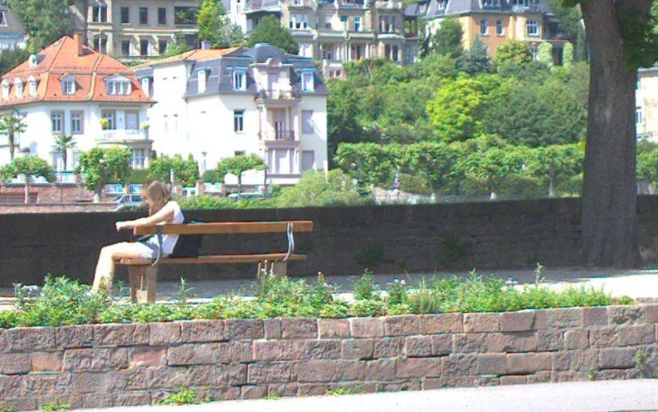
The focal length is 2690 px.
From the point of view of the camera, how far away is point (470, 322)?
2411 centimetres

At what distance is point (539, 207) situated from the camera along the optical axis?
37.3 metres

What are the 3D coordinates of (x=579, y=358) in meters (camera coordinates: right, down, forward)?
(2.29, 1.39, 24.74)

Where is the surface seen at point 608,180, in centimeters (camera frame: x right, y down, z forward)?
(357, -32, 3466)

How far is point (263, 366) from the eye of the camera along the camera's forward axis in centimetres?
2288

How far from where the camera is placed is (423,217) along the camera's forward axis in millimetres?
36839

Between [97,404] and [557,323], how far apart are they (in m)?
4.80

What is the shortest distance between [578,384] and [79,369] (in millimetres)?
5166

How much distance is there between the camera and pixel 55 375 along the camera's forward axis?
71.6 feet

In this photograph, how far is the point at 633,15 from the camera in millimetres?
34366

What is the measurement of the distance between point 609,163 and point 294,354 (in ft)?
40.4

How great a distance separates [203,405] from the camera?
22.5 meters

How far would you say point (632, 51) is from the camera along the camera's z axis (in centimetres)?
3445

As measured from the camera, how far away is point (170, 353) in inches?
881

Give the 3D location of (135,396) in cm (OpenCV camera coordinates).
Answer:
(-160, 156, 2213)
